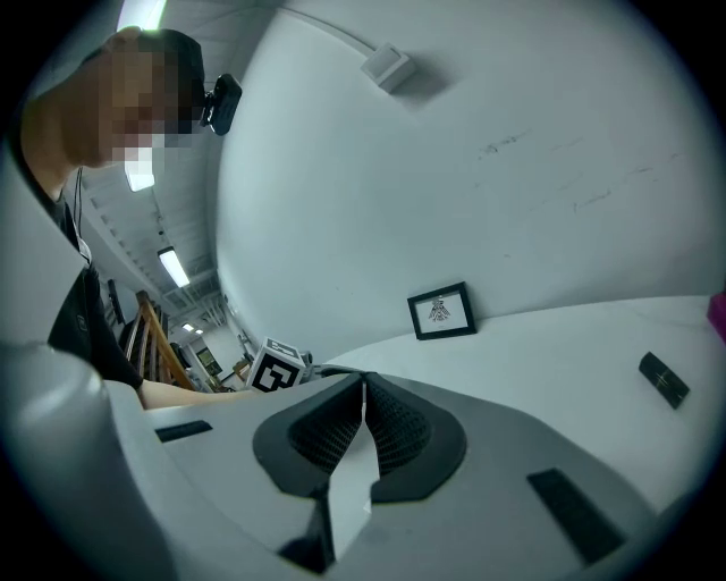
Depth-wise, which is further back, the spot at [406, 208] or the spot at [383, 237]?
(a) the spot at [406, 208]
(b) the spot at [383, 237]
Answer:
(b) the spot at [383, 237]
I want to know how far the spot at [208, 301] is from the camera.
(a) 3.206 metres
(b) 1.561 metres
(c) 6.587 metres
Answer:
(a) 3.206 metres
What's the distance from my viewpoint to the spot at [319, 331]?
(a) 0.860 metres
(b) 0.554 metres
Answer:
(a) 0.860 metres
What distance separates the spot at [457, 183] from the camera?
(a) 0.267 metres
(b) 0.139 metres
Answer:
(a) 0.267 metres
distance from camera to the spot at [338, 174]?
(a) 0.216 metres
(b) 0.114 metres
(c) 0.061 metres
(d) 0.406 metres
Answer:
(d) 0.406 metres
